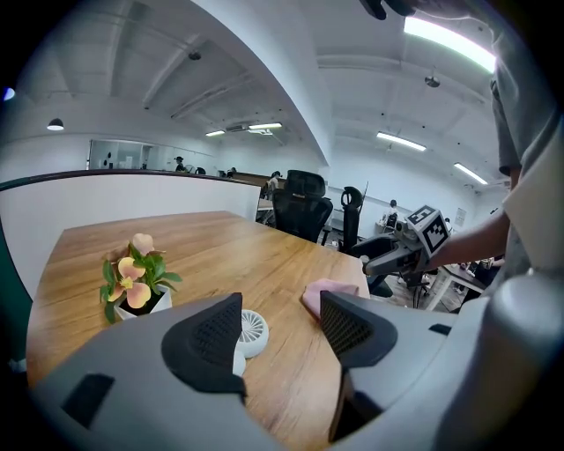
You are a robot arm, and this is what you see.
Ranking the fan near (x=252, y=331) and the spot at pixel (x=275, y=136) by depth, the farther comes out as the spot at pixel (x=275, y=136).
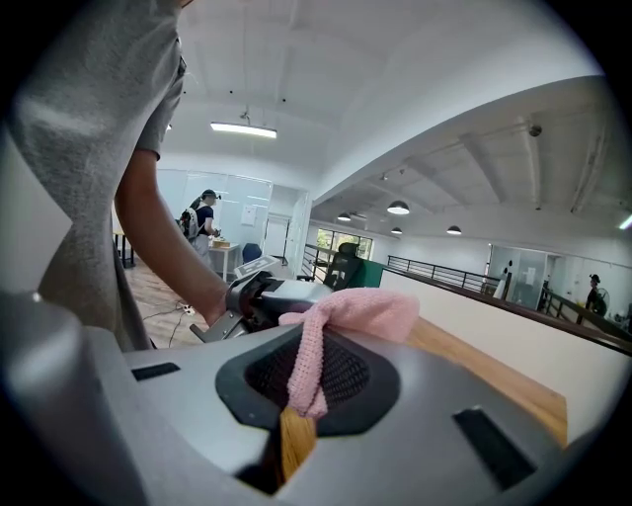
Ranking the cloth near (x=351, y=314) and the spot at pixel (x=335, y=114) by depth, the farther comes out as the spot at pixel (x=335, y=114).
